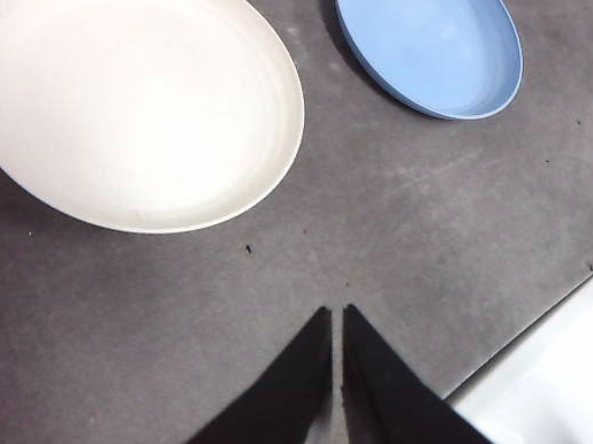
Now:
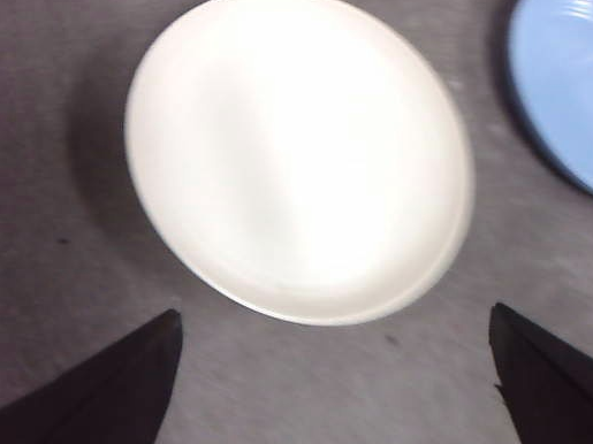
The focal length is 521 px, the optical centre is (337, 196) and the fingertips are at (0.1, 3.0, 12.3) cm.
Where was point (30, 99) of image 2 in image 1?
out of view
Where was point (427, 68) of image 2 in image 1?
[260, 14]
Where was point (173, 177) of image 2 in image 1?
[16, 126]
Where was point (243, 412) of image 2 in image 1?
[109, 323]
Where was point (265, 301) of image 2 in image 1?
[116, 221]
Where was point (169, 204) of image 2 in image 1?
[14, 149]
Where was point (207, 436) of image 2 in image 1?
[77, 348]
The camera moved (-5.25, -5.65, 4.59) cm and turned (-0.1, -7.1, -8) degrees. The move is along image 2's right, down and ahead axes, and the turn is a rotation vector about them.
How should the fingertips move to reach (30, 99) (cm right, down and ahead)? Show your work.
Same point in image 1: out of view, so can't triangulate
Depth ≈ 27.2 cm
Right of the camera = (x - centre x) * depth / focal length = (30 - 337) * 27.2 / 521 = -16.0 cm
Down from the camera = (y - centre y) * depth / focal length = (99 - 196) * 27.2 / 521 = -5.1 cm
From the fingertips = (right, down, depth) - fingertips = (-16.0, -5.1, 27.2) - (0.1, 3.0, 12.3) = (-16.1, -8.1, 14.9) cm
Between the fingers? no
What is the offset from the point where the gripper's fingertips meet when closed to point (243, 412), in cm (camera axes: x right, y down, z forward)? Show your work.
Same point in image 1: (109, 323)
Lens distortion: small
With the camera's turn undone = (109, 323) rotated by (0.1, 7.1, 8) degrees = (168, 289)
Parallax in y = 289 - 412 = -123 px
Pixels from centre = 289 - 196 = 93 px
Depth = (focal length * move down - pixels from centre * move ahead) / parallax = (521 * (-5.65) - 93 * 4.59) / (-123) = (-2943.65 - 426.87) / (-123) = -3370.52 / (-123) = 27.4 cm
Right of the camera = (x - centre x) * depth / focal length = (243 - 337) * 27.4 / 521 = -4.9 cm
Down from the camera = (y - centre y) * depth / focal length = (412 - 196) * 27.4 / 521 = 11.4 cm
From the fingertips = (right, down, depth) - fingertips = (-4.9, 11.4, 27.4) - (0.1, 3.0, 12.3) = (-5.0, 8.4, 15.1) cm
Between the fingers? no
